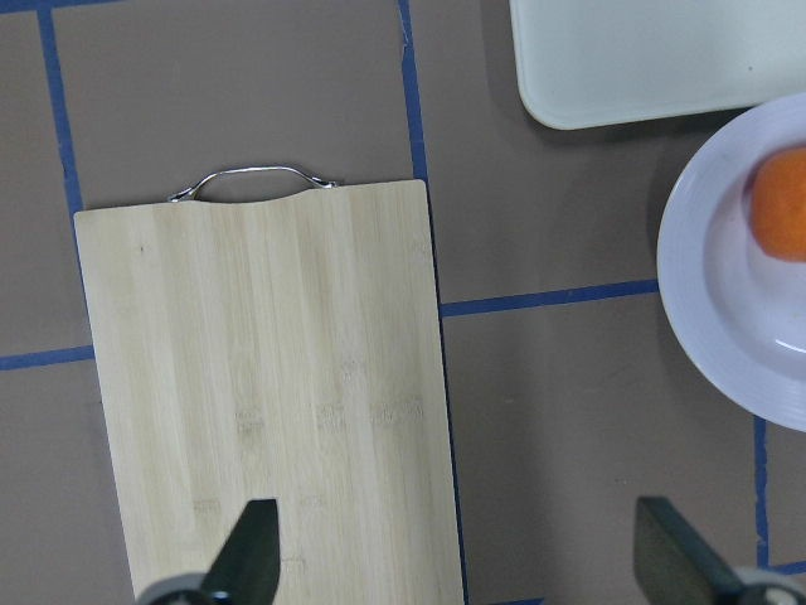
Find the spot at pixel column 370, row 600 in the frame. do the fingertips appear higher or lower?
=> Higher.
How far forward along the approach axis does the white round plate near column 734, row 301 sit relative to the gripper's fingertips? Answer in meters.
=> 0.272 meters.
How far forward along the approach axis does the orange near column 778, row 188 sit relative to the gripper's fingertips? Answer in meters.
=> 0.233 meters.
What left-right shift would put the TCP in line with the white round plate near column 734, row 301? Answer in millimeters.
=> 225 millimeters right.
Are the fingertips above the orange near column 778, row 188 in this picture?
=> No.
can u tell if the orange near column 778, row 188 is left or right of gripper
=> Right.
